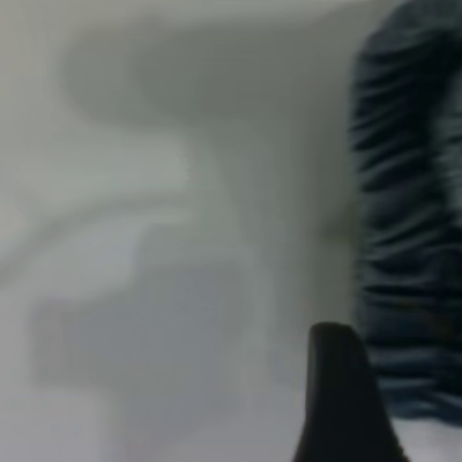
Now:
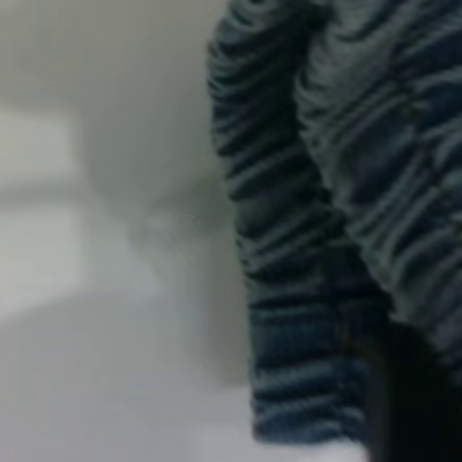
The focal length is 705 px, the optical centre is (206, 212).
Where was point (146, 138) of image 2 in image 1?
[288, 138]
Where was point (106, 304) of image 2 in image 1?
[241, 273]
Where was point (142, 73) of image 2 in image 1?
[291, 85]
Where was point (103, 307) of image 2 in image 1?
[238, 276]
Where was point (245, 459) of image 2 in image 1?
hidden
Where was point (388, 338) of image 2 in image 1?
on the gripper
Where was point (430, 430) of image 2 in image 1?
on the gripper
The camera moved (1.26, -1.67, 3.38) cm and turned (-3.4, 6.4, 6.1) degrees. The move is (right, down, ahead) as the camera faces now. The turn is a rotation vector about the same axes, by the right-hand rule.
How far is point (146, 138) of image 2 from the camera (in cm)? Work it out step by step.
Match in image 1: (288, 138)
Lens distortion: small
With the camera's turn undone = (288, 138) rotated by (3.4, -6.4, -6.1) degrees = (199, 92)
Parallax in x = 199 - 146 = 53 px
Pixels from centre = 199 - 206 = -7 px
Depth = (focal length × move right - pixels from centre × move ahead) / parallax = (705 × 1.26 - (-7) × 3.38) / 53 = (888.3 - (-23.66)) / 53 = 911.96 / 53 = 17.2 cm
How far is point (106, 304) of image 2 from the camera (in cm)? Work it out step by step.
Match in image 1: (241, 273)
Lens distortion: small
With the camera's turn undone = (241, 273) rotated by (3.4, -6.4, -6.1) degrees = (166, 231)
Parallax in y = 231 - 304 = -73 px
Pixels from centre = 231 - 212 = 19 px
Depth = (focal length × move down - pixels from centre × move ahead) / parallax = (705 × (-1.67) - 19 × 3.38) / (-73) = (-1177.35 - 64.22) / (-73) = -1241.57 / (-73) = 17.0 cm
